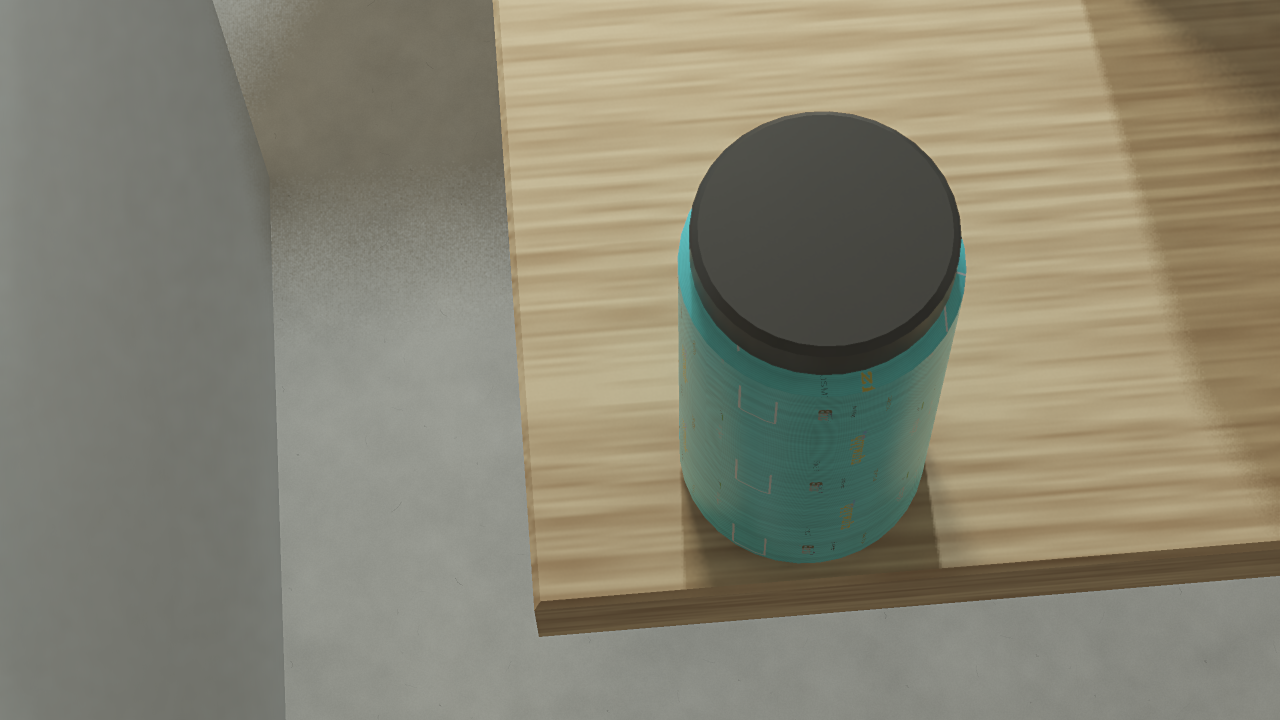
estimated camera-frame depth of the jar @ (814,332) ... 632 millimetres
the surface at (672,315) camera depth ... 801 millimetres
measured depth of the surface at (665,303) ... 803 millimetres
